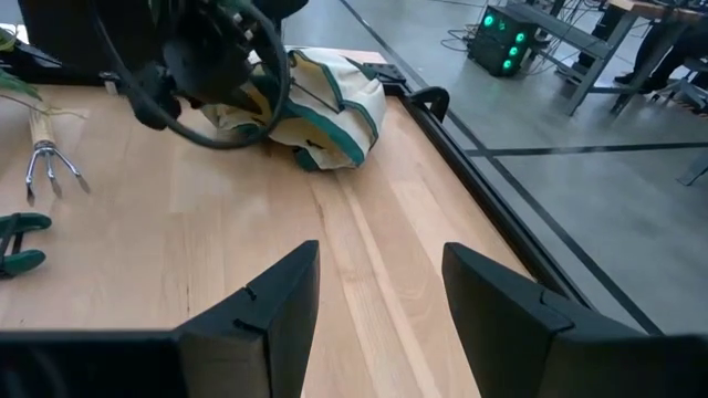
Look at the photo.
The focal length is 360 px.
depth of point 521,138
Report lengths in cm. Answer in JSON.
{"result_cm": 245.0}

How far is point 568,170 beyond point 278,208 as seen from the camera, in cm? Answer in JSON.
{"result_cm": 186.9}

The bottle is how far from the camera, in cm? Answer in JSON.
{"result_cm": null}

